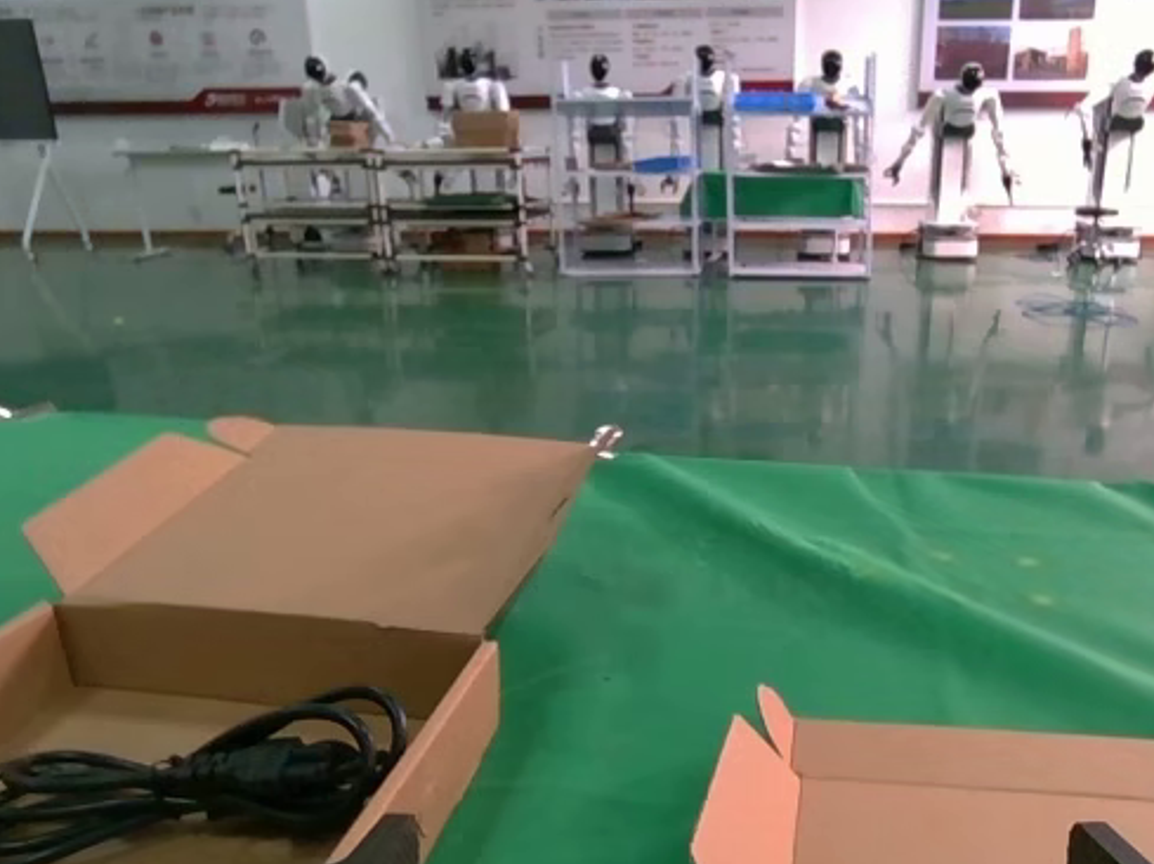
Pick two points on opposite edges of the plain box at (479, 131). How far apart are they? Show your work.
Physical size ≈ 38.9 cm
Endpoints: (451, 131), (518, 131)
Size in the image = 518 − 451 = 67 px
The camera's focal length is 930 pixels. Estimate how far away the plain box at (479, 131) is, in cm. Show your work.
Depth = focal length × physical size / size in the image = 930 × 38.9 / 67 = 540.0 cm
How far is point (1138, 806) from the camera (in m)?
0.42
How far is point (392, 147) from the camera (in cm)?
541.9
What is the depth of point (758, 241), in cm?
556.0
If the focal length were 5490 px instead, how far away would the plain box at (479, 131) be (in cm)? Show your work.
Depth = focal length × physical size / size in the image = 5490 × 38.9 / 67 = 3187.5 cm
